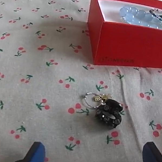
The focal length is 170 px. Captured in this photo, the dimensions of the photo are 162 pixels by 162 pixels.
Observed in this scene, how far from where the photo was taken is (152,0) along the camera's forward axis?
0.686 ft

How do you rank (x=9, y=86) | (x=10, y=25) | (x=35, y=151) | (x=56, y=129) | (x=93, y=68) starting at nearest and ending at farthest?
1. (x=35, y=151)
2. (x=56, y=129)
3. (x=9, y=86)
4. (x=93, y=68)
5. (x=10, y=25)

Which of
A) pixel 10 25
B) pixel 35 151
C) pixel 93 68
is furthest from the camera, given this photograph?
pixel 10 25

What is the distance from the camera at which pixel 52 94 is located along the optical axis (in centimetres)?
15.4

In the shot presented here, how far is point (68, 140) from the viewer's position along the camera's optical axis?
13.0 centimetres

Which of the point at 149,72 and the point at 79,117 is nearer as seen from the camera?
the point at 79,117

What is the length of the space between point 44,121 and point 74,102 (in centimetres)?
3.3

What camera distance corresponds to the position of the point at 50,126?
0.448ft

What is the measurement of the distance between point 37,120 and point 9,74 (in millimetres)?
60

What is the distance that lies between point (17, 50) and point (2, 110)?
77mm

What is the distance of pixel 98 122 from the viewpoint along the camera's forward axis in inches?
5.60

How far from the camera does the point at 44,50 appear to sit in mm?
187

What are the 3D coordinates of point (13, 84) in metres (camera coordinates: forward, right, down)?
(0.158, -0.068, 0.002)

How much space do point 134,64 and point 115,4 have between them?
3.48 inches

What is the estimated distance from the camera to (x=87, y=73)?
17.4cm

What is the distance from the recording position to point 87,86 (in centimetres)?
16.4

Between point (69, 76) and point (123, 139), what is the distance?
0.081 meters

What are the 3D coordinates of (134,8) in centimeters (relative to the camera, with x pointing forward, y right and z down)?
(19.7, 6.8, -9.8)

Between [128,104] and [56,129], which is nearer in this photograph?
[56,129]

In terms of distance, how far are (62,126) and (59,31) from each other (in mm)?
129

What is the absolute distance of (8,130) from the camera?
13.0 centimetres

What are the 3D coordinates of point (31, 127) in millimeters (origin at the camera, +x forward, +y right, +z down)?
(134, -43, 39)

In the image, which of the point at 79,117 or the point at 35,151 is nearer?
the point at 35,151
